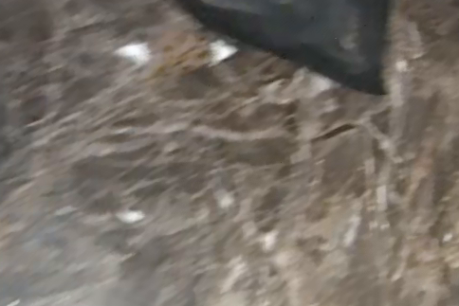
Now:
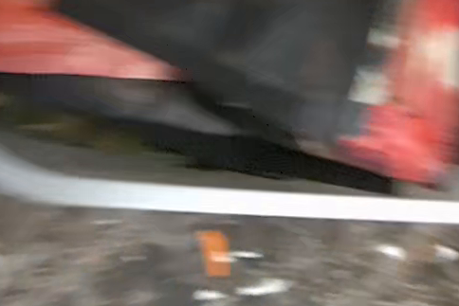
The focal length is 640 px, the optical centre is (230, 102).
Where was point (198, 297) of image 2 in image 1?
out of view
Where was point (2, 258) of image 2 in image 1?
out of view
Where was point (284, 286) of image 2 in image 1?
out of view
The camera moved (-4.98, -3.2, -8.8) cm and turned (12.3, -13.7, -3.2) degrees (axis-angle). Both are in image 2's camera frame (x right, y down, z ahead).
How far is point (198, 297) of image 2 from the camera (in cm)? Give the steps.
In image 1: out of view, so can't triangulate
Estimated depth ≈ 21.9 cm
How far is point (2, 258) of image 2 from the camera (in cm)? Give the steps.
In image 1: out of view, so can't triangulate
Estimated depth ≈ 19.7 cm
